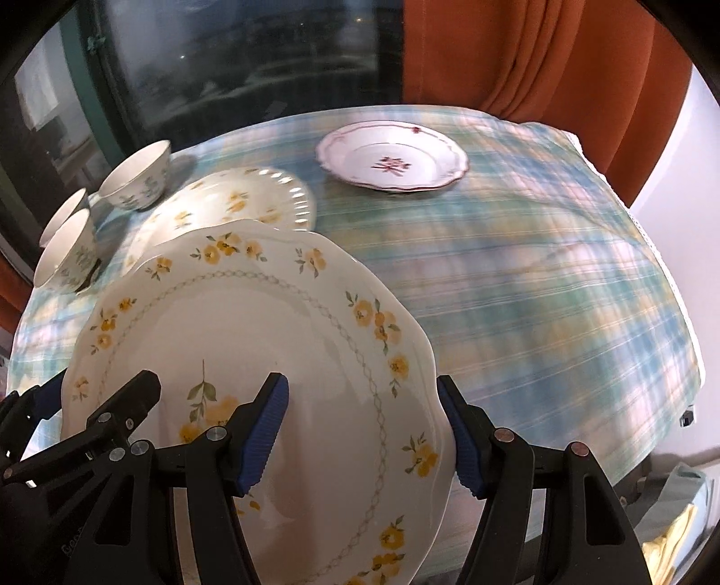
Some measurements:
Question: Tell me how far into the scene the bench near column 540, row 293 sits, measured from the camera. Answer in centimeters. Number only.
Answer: 21.9

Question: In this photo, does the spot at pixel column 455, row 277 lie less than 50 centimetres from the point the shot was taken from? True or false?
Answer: true

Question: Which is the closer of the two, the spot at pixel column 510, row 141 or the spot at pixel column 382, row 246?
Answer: spot at pixel column 382, row 246

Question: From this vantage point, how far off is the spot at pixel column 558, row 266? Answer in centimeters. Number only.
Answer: 23.4

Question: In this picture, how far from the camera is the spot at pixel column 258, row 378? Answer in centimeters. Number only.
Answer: 12.6

